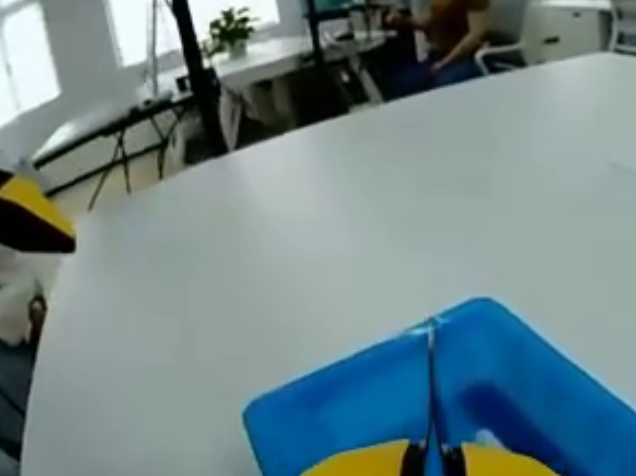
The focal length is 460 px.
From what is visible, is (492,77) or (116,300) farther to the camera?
(492,77)

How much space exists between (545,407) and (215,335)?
0.735ft

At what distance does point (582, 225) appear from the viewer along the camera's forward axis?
0.315 meters

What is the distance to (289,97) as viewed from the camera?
9.017 ft

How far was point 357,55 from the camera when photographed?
2.111m

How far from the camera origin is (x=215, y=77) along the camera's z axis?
33.88 inches

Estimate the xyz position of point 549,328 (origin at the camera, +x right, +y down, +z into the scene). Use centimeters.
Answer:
(13.0, 5.4, 23.8)

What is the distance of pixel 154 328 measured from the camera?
343 millimetres

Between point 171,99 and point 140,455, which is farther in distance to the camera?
point 171,99

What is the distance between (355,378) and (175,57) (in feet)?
13.776

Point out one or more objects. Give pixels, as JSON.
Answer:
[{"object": "tweezers", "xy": [433, 394]}]

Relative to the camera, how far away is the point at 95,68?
12.443 ft

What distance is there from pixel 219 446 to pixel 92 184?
431.4 cm

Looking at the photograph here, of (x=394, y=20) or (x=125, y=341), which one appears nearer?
(x=125, y=341)

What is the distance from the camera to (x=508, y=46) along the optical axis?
6.148ft

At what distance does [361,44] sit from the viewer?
6.471ft

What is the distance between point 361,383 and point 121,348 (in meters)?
0.222

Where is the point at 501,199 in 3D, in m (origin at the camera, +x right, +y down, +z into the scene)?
(0.160, -0.033, 0.381)
